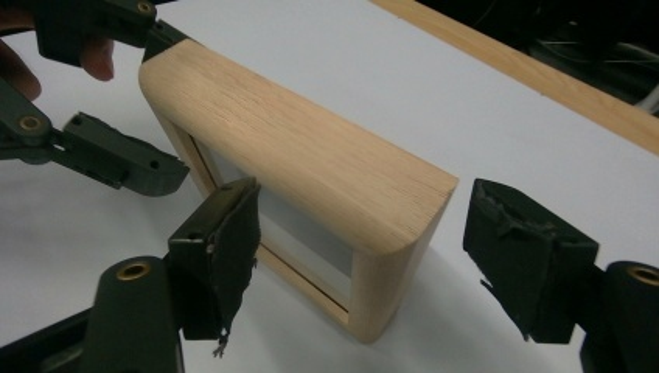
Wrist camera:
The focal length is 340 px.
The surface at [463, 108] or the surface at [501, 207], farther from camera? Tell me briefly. The surface at [463, 108], by depth.
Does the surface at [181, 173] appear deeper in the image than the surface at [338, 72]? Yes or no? no
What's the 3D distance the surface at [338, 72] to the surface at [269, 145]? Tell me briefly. About 27.6 cm, straight-line.
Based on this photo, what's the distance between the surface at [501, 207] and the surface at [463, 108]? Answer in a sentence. It comes to 25.4 cm.
